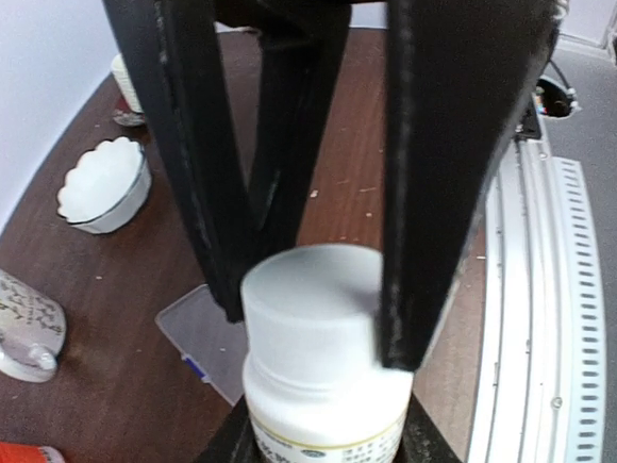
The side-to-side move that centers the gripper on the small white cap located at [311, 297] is 0.003 m to the left.
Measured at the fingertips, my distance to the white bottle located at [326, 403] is 0.046 m.
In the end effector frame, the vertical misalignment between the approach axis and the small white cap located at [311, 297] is 0.054 m up.
